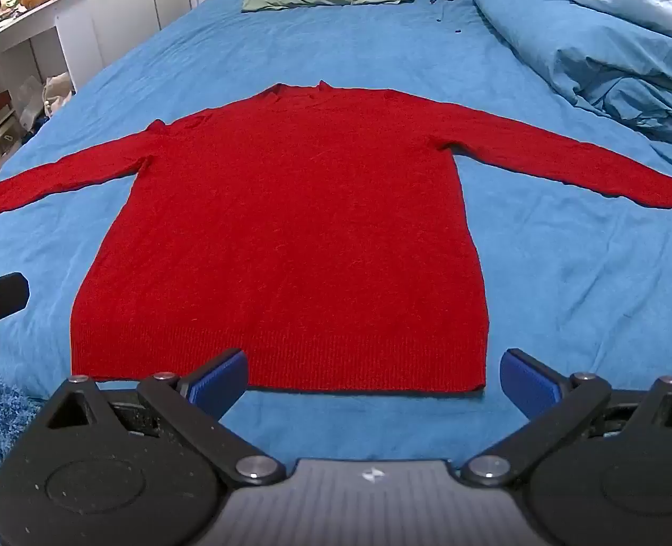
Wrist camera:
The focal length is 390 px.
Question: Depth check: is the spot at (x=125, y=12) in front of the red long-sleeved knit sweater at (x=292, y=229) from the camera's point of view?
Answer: no

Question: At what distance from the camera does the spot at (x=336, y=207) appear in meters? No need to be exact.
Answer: 0.44

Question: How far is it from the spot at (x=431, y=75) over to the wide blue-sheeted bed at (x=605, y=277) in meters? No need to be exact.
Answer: 0.57

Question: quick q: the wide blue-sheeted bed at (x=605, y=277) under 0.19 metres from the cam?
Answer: no

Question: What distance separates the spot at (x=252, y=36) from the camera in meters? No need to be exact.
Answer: 1.00

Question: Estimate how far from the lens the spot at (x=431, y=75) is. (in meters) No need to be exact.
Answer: 0.74

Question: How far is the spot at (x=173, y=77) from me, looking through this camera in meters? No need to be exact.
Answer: 0.82

